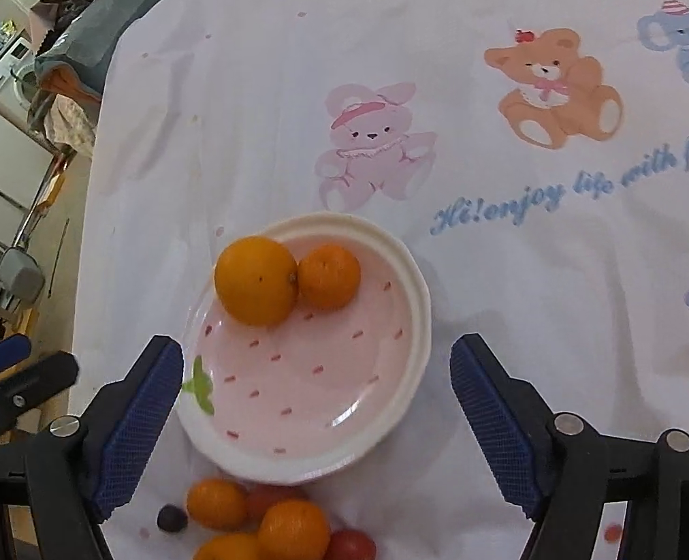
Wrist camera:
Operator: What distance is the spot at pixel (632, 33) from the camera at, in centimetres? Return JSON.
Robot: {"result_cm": 25}
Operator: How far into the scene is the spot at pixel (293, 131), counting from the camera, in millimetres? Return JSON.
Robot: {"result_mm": 390}
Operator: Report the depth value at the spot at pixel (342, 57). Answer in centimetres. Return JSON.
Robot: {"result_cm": 41}
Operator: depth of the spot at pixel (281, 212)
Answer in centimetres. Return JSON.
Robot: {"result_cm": 35}
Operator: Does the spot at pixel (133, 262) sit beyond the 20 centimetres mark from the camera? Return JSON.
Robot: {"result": true}
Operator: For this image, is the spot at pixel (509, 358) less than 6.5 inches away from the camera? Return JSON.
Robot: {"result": false}
